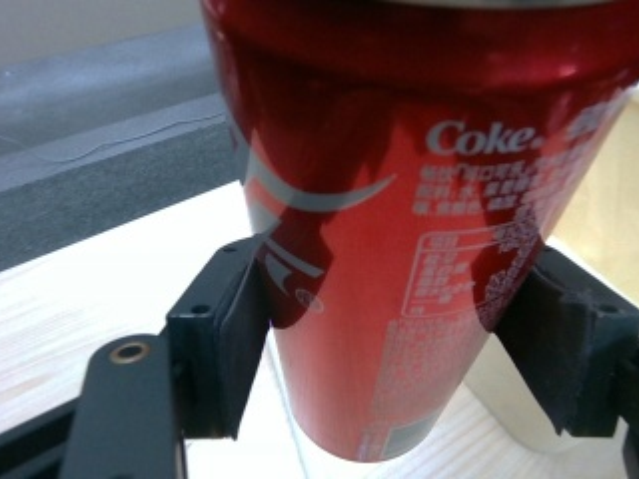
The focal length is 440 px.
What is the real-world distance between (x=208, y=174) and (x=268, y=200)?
1.45 metres

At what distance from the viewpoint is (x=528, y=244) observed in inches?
2.35

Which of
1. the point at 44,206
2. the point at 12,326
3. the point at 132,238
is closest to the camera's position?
the point at 12,326

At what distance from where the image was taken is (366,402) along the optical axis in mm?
88

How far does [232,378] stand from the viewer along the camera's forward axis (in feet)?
0.25

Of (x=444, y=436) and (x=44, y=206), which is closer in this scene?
(x=444, y=436)

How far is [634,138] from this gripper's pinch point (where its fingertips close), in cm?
24.5

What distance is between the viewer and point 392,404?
8.8 cm

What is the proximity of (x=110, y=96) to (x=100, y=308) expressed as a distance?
5.626ft

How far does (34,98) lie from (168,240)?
1.80 metres

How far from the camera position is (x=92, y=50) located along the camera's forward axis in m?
2.04

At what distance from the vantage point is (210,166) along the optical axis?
147.5 centimetres

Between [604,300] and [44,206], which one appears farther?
[44,206]

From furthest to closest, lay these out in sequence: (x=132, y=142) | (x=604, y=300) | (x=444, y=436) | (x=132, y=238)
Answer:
(x=132, y=142)
(x=132, y=238)
(x=444, y=436)
(x=604, y=300)

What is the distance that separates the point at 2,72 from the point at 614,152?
233.9 cm

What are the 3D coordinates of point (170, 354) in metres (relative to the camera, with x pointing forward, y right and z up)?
(0.067, -0.022, -0.017)

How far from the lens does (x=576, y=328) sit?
0.231 feet

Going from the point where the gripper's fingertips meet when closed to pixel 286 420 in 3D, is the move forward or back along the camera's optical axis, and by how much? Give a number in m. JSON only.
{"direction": "forward", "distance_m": 0.159}

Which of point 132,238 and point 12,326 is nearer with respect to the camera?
point 12,326

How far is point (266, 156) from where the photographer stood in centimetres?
5.4

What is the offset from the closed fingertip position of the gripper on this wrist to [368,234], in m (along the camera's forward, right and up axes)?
(-0.058, -0.011, 0.008)

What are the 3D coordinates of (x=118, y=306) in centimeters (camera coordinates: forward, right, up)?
(33.4, -14.9, -5.0)

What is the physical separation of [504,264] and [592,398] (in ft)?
0.10

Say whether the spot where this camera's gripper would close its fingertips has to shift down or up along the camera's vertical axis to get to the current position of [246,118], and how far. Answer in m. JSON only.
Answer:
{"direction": "up", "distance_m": 0.022}

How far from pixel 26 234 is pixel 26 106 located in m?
0.72

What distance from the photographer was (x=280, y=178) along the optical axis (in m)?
0.06

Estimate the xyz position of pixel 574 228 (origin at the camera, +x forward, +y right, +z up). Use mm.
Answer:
(319, 196, 8)
